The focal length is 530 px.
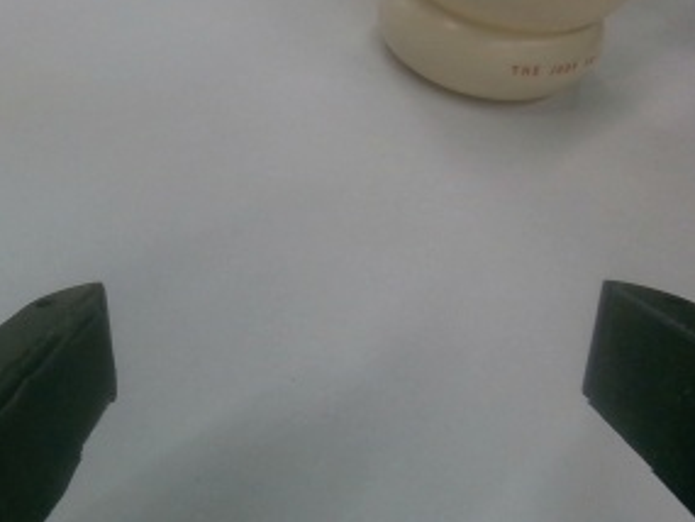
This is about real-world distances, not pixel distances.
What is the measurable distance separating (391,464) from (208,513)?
0.047 meters

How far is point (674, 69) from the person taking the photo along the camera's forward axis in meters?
0.292

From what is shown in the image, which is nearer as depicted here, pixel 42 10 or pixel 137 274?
pixel 137 274

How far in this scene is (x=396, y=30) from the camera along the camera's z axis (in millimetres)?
240

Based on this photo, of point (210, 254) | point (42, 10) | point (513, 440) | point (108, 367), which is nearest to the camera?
point (108, 367)

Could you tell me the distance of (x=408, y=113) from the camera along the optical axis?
23.2 centimetres

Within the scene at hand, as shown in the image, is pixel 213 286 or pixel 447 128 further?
pixel 447 128

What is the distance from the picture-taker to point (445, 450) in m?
0.142

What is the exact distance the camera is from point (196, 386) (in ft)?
0.458

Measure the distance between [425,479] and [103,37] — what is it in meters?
0.227

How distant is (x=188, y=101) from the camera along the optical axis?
8.42 inches

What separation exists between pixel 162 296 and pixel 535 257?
12.6 centimetres

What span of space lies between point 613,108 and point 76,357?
26.2cm

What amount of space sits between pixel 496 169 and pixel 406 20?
3.03 inches

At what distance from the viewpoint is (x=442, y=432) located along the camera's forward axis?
144 mm

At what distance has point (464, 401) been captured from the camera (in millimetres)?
151

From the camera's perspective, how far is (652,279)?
19.3 cm

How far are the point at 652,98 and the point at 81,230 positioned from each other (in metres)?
0.264

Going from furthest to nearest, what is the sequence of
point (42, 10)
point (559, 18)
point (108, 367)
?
point (42, 10) > point (559, 18) > point (108, 367)

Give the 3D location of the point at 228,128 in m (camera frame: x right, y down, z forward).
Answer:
(-0.048, -0.053, 0.208)

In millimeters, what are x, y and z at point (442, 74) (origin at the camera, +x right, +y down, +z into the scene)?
(40, -80, 233)

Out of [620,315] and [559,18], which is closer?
[620,315]

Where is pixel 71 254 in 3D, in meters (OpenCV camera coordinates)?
(-0.086, -0.002, 0.158)
